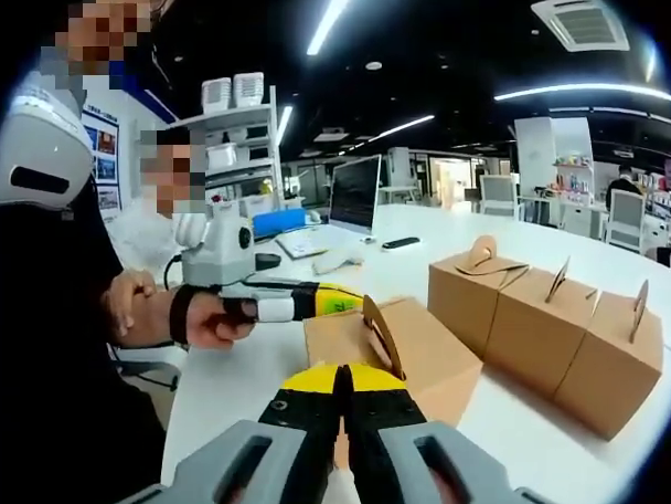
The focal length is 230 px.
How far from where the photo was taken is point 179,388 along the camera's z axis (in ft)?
0.610

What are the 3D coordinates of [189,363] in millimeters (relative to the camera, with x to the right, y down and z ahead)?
(-190, 142, 232)

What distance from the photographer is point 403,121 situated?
4460 millimetres

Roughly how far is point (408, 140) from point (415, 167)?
724mm

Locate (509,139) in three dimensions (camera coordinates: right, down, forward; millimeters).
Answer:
(3972, -2616, 3782)

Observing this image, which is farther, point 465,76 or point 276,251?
point 465,76

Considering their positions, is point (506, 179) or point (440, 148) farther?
point (440, 148)

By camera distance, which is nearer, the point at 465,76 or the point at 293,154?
the point at 465,76

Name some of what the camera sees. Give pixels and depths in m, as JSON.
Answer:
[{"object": "white table", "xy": [234, 376], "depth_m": 0.216}]

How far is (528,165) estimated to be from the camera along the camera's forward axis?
10.976ft

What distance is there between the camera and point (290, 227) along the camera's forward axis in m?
1.128

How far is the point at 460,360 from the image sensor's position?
0.337 ft

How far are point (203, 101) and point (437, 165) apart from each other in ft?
16.445

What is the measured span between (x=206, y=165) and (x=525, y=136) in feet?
18.427

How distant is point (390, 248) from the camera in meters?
0.589

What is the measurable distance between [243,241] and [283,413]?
0.628ft

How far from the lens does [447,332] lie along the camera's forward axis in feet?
0.425

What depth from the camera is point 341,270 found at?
0.501 metres
